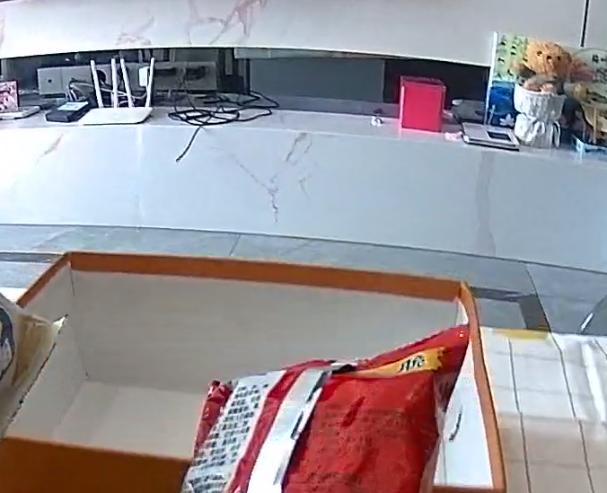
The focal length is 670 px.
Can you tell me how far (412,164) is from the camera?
1.765m

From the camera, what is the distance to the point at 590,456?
46.2 cm

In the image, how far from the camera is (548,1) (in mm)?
1762

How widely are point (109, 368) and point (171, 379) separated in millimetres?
53

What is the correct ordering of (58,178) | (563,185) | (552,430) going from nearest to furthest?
(552,430), (563,185), (58,178)

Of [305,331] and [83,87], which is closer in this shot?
[305,331]

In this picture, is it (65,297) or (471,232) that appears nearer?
(65,297)

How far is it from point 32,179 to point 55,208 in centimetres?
11.5

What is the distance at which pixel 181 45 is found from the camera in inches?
77.17

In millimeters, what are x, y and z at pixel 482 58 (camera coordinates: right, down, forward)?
(509, -560, 1864)

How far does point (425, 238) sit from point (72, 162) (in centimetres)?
101.7

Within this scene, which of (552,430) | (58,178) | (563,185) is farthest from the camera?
(58,178)

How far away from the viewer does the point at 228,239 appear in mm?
1863

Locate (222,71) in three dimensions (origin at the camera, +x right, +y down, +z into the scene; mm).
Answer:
(-243, -540, 2005)

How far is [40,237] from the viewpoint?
6.122ft

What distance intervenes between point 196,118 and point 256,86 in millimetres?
254

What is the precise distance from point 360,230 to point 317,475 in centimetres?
172.6

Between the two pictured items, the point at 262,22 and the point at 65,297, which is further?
the point at 262,22

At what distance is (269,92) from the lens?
202.4 centimetres

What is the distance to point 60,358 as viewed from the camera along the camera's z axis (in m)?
0.490

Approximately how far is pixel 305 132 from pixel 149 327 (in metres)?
1.319

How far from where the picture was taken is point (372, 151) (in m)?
1.765

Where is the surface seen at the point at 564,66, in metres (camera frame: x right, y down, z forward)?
(0.720, -0.535, 1.760)
